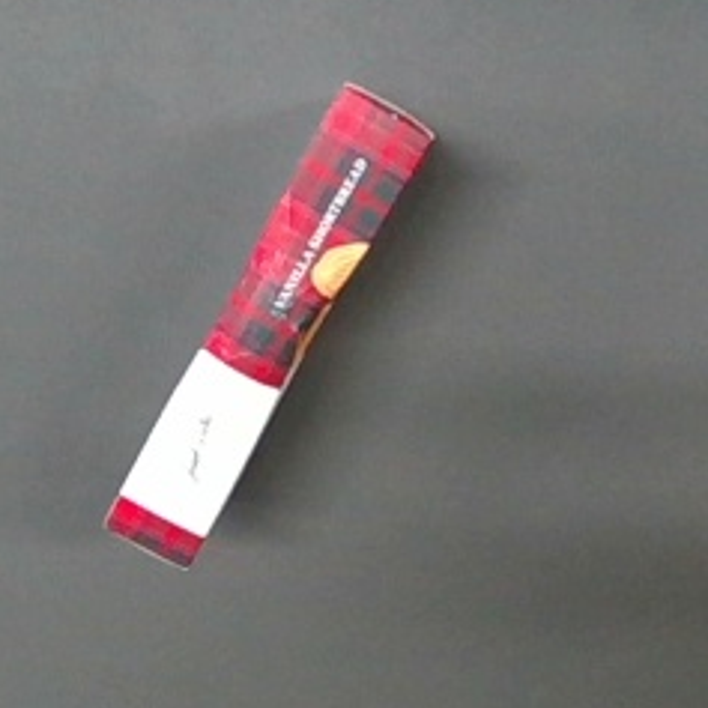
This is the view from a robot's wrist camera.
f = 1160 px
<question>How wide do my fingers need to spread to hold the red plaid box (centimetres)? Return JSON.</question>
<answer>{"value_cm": 3.6}</answer>
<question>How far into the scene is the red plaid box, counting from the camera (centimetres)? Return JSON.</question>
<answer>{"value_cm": 46.5}</answer>
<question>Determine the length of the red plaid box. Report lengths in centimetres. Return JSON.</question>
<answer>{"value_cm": 21.7}</answer>
